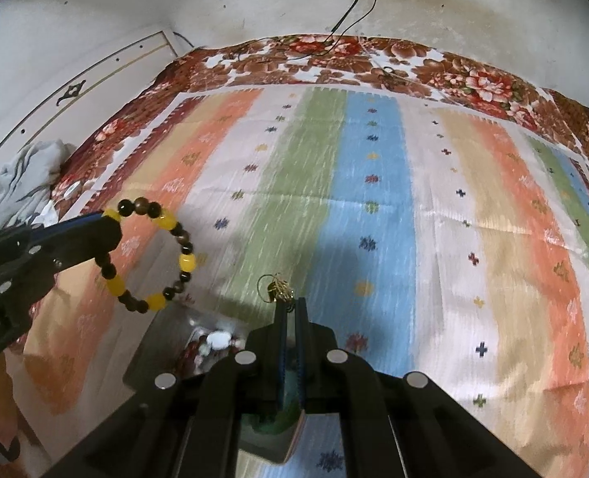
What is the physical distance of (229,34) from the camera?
86.5cm

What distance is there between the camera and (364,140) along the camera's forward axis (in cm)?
42.5

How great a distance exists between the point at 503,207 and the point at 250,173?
41.5 cm

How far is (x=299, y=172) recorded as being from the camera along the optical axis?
383 millimetres

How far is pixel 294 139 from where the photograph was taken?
440mm

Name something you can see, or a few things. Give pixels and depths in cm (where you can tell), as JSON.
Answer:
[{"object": "wire hoop", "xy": [278, 289]}, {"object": "grey tray", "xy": [146, 351], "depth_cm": 18.0}, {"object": "bracelet", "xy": [150, 256]}]

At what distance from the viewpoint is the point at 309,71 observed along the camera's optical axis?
670mm

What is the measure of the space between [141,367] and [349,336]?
196 millimetres

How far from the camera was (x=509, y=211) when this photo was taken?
0.30m

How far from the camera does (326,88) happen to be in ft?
1.89

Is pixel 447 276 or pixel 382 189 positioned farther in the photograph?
pixel 382 189

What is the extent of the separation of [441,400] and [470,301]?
239 millimetres

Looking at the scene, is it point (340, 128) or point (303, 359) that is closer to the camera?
point (303, 359)

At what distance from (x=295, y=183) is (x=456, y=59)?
804 millimetres

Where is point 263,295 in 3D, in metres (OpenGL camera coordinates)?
(-0.033, -0.060, -0.268)

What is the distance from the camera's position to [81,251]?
8.8cm

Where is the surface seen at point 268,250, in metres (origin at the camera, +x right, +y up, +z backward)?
(-0.031, -0.014, -0.302)

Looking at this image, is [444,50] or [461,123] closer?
[461,123]
